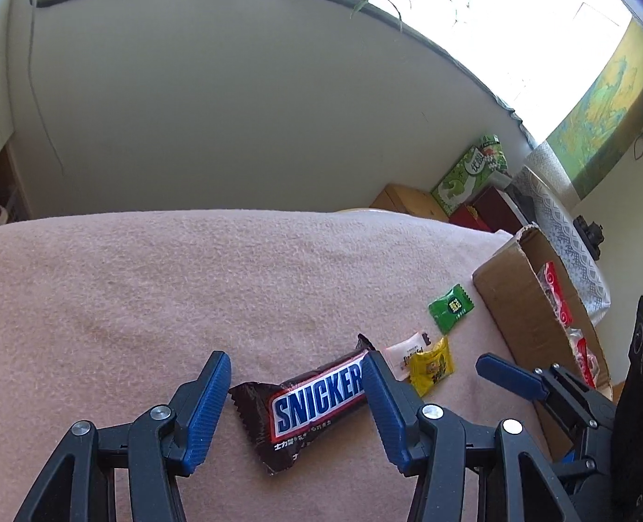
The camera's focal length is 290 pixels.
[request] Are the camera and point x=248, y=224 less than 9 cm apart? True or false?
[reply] false
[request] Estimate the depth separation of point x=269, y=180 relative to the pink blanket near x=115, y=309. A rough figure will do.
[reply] From the viewpoint, point x=269, y=180 is farther than the pink blanket near x=115, y=309 by approximately 55 cm.
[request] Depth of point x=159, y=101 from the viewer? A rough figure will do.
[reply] The camera is separated from point x=159, y=101 by 38 cm.
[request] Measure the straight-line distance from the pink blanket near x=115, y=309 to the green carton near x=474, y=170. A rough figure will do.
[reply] The Euclidean distance from the pink blanket near x=115, y=309 to the green carton near x=474, y=170 measures 96 cm.
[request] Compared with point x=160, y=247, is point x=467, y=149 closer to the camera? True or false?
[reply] false
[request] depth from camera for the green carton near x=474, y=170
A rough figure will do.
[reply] In camera coordinates, the green carton near x=474, y=170 has a depth of 80 cm.
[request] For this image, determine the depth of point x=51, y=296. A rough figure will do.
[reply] By my estimate, point x=51, y=296 is 9 cm from the camera.
